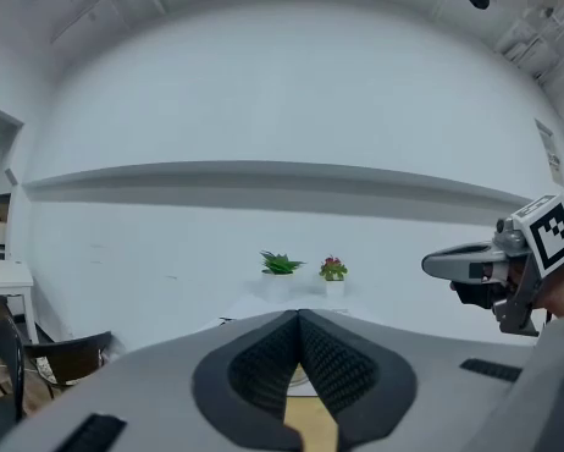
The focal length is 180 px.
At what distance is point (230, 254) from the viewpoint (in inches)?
31.45

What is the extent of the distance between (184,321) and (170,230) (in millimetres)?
445

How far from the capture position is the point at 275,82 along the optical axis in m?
0.691

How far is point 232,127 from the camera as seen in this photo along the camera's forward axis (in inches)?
26.89

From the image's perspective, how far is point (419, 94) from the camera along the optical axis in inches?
24.94

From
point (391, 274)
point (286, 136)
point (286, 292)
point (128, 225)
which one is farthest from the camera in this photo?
point (128, 225)

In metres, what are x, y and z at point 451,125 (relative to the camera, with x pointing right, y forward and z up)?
(0.802, 0.608, 0.486)

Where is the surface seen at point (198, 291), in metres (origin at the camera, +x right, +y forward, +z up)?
(-0.385, 0.791, -0.299)

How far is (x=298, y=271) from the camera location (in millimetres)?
768

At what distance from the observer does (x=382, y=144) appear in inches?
24.53

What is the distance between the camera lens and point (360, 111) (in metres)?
0.644

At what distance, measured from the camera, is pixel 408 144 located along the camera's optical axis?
0.615m

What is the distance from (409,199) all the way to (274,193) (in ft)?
2.117

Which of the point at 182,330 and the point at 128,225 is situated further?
the point at 128,225

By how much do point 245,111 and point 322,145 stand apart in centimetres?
35.2

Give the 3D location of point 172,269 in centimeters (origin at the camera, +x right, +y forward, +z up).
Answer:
(-52.4, 81.3, -20.8)

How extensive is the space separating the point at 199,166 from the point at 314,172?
49.1 centimetres

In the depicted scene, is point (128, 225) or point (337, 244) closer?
point (337, 244)

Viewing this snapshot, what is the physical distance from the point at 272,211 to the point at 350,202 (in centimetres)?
35.1

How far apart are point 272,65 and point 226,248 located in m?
0.885

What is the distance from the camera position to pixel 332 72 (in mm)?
675

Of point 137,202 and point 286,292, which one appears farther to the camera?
point 137,202

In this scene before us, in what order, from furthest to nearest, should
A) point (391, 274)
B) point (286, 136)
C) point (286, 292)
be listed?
point (391, 274), point (286, 136), point (286, 292)
